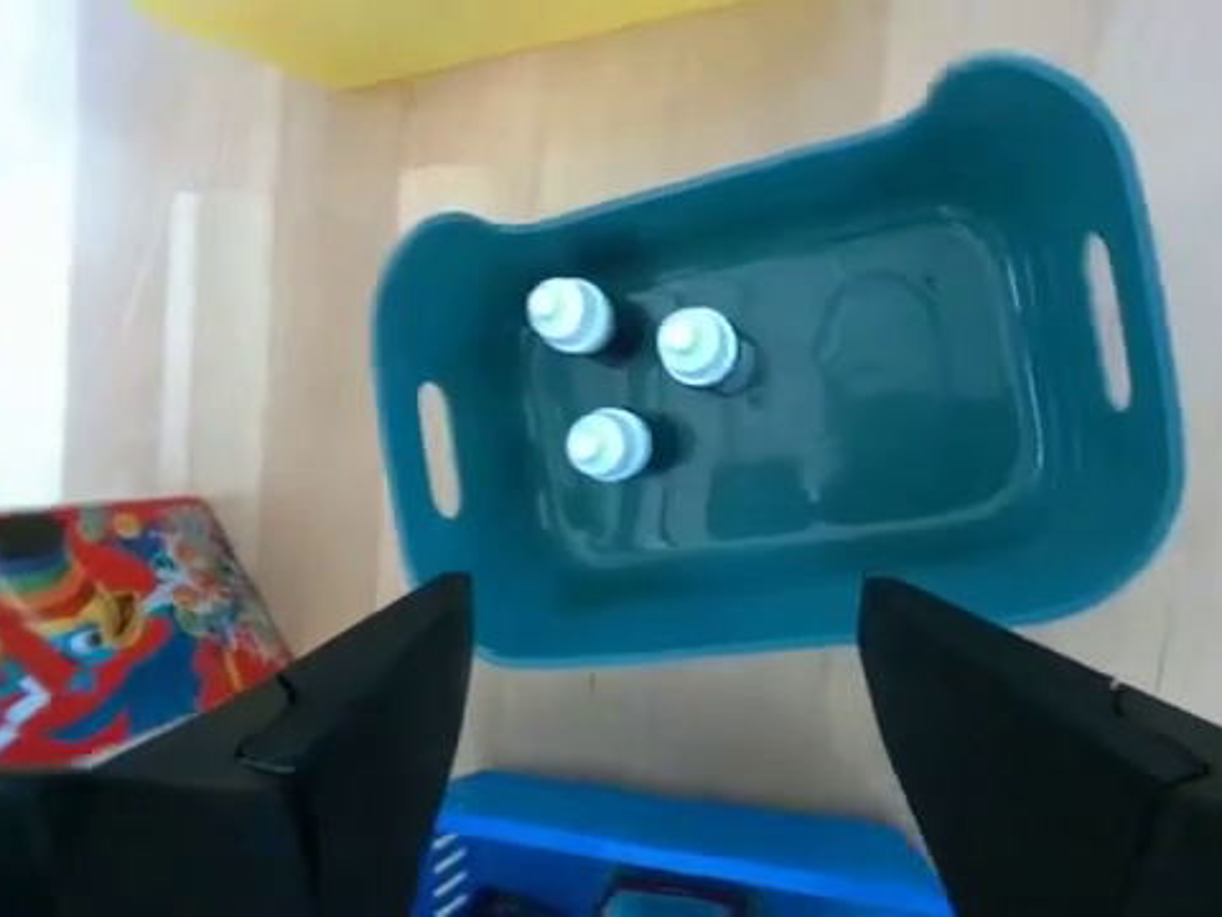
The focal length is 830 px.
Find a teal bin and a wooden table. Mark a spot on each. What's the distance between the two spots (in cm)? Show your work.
Teal bin: pixel (1090, 520), depth ≈ 16.4 cm
Wooden table: pixel (148, 332), depth ≈ 29.2 cm
Difference in the image plane ≈ 26.4 cm
Depth difference = 29.2 − 16.4 = 12.8 cm
Straight-line distance = √(difference in the image plane² + depth difference²) = √(26.4² + 12.8²) = 29.3 cm
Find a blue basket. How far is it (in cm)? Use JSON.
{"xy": [655, 854], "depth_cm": 17.4}
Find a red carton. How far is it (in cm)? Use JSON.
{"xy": [8, 635], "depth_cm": 20.2}
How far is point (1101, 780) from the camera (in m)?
0.063
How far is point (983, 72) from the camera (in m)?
0.151
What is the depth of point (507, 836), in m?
0.186
